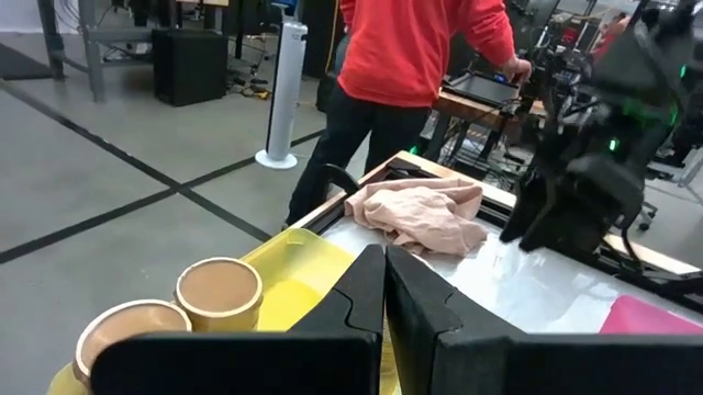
Which sits further from the lens, the pink cloth at column 423, row 214 or the point at column 398, row 52?
Answer:
the point at column 398, row 52
Compare the depth of the point at column 426, row 90 and the point at column 201, row 130. Which is farther?
Answer:
The point at column 201, row 130.
Tell me the distance from the viewpoint to the point at column 18, row 255. Measure in feet.
Answer:
Looks like 4.6 ft.
From this vantage point, how far off is the point at column 194, row 103? Measure in feet.
Answer:
The depth is 10.4 ft.
